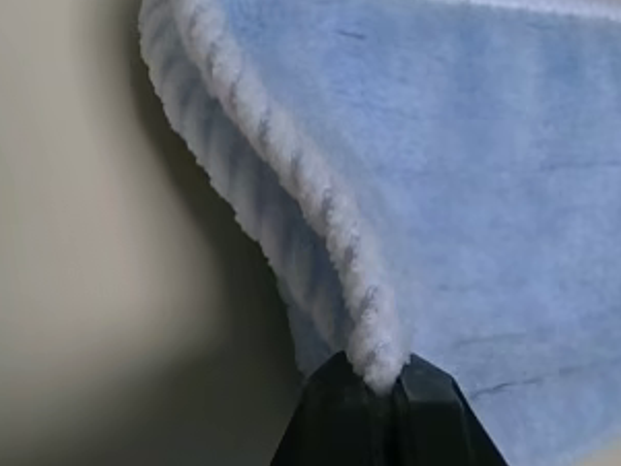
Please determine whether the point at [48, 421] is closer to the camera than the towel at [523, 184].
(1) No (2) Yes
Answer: 2
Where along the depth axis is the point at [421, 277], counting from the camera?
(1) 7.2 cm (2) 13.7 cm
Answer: 2
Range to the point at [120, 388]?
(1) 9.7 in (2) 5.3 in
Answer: 2
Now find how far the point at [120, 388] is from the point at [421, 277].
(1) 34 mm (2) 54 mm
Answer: 2
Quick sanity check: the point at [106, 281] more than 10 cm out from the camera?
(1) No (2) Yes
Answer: 2
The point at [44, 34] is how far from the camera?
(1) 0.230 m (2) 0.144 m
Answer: 2
